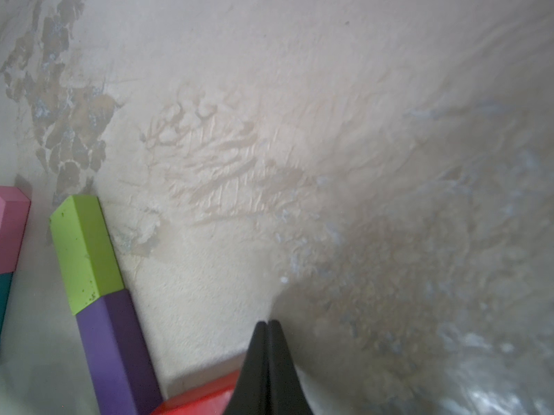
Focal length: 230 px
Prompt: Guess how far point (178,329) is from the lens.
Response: 11.9 cm

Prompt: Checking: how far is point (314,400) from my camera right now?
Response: 9.3 cm

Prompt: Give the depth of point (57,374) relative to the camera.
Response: 16.1 cm

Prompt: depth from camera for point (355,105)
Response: 8.8 cm

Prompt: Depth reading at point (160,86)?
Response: 12.6 cm

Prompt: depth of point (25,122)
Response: 18.3 cm

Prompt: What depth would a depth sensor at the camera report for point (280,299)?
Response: 9.8 cm

